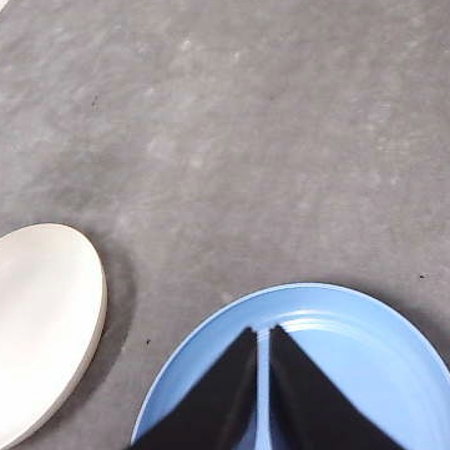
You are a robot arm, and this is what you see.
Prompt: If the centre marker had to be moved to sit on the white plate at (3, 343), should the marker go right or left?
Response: Left

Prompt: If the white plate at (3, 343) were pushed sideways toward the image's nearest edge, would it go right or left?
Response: Left

